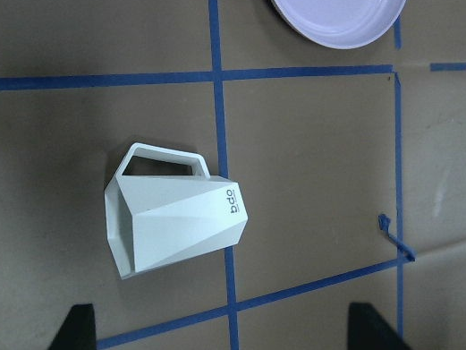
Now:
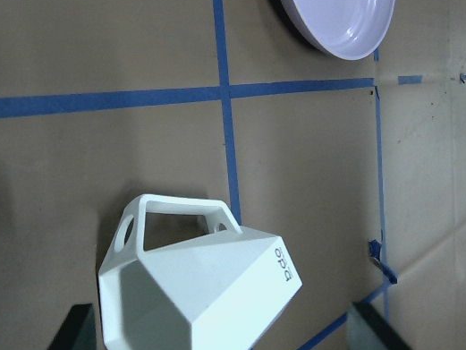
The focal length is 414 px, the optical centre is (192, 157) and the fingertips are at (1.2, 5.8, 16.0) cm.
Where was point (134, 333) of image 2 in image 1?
[124, 233]
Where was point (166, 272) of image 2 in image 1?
[131, 187]
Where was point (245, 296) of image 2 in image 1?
[186, 212]
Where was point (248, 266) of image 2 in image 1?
[195, 195]
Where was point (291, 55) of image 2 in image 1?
[287, 46]
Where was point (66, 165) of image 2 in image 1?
[86, 120]
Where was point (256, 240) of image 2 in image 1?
[214, 182]
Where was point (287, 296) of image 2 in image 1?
[229, 224]
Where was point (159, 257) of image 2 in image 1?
[131, 179]
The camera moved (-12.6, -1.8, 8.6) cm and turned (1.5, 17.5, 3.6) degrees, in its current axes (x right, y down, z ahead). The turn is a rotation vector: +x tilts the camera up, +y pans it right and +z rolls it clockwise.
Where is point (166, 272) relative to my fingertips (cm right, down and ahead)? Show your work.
Same point in image 1: (131, 187)
Lens distortion: small
Without the rotation = (131, 187) rotated by (-1.5, -17.5, -3.6) degrees = (-6, 210)
Parallax in x = -6 - 166 = -172 px
Pixels from centre = -6 - 192 = -198 px
Depth = (focal length * move right - pixels from centre * move ahead) / parallax = (414 * (-12.6) - (-198) * 8.6) / (-172) = (-5216.4 - (-1702.8)) / (-172) = -3513.6 / (-172) = 20.4 cm
Right of the camera = (x - centre x) * depth / focal length = (166 - 192) * 20.4 / 414 = -1.3 cm
Down from the camera = (y - centre y) * depth / focal length = (272 - 157) * 20.4 / 414 = 5.7 cm
From the fingertips = (right, down, depth) - fingertips = (-1.3, 5.7, 20.4) - (1.2, 5.8, 16.0) = (-2.5, -0.1, 4.4) cm
Between the fingers? no
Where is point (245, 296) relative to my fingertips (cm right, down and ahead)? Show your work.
Same point in image 1: (186, 212)
Lens distortion: small
Without the rotation = (186, 212) rotated by (-1.5, -17.5, -3.6) degrees = (59, 231)
Parallax in x = 59 - 245 = -186 px
Pixels from centre = 59 - 192 = -133 px
Depth = (focal length * move right - pixels from centre * move ahead) / parallax = (414 * (-12.6) - (-133) * 8.6) / (-186) = (-5216.4 - (-1143.8)) / (-186) = -4072.6 / (-186) = 21.9 cm
Right of the camera = (x - centre x) * depth / focal length = (245 - 192) * 21.9 / 414 = 2.8 cm
Down from the camera = (y - centre y) * depth / focal length = (296 - 157) * 21.9 / 414 = 7.4 cm
From the fingertips = (right, down, depth) - fingertips = (2.8, 7.4, 21.9) - (1.2, 5.8, 16.0) = (1.6, 1.6, 5.9) cm
Between the fingers? no
